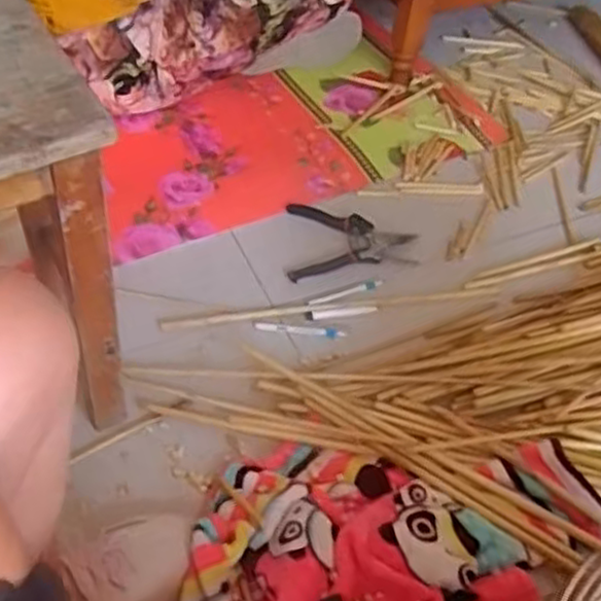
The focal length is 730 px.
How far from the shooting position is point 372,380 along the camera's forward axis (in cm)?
92.8

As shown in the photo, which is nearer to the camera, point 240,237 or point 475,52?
point 240,237

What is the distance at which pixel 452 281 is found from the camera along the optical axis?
3.520 feet

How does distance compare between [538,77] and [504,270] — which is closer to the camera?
[504,270]

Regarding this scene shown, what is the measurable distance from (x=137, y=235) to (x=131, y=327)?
171 millimetres

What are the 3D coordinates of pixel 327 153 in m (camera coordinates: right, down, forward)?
(0.043, -0.245, 1.223)

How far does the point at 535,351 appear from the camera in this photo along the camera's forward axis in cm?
95.9

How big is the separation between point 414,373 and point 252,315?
0.737 ft

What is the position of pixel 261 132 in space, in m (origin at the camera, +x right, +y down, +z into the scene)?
(-0.067, -0.287, 1.234)

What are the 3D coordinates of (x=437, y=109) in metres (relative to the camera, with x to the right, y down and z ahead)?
(0.240, -0.339, 1.313)

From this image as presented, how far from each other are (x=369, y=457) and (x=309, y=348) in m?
0.18

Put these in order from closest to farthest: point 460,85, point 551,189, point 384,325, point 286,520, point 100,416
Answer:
point 286,520 → point 100,416 → point 384,325 → point 551,189 → point 460,85

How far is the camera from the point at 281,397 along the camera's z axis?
0.90 meters

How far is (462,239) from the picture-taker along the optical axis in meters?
1.13

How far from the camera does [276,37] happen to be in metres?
1.18

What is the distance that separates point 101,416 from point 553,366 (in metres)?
0.55

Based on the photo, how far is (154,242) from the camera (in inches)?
41.96

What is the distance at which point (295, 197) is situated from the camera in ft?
3.77

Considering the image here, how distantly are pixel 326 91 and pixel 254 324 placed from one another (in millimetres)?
554

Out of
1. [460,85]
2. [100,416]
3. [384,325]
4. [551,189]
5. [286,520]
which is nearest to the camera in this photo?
[286,520]

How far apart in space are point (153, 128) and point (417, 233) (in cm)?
50.2

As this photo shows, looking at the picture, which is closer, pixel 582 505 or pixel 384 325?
pixel 582 505

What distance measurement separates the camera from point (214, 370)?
36.56 inches
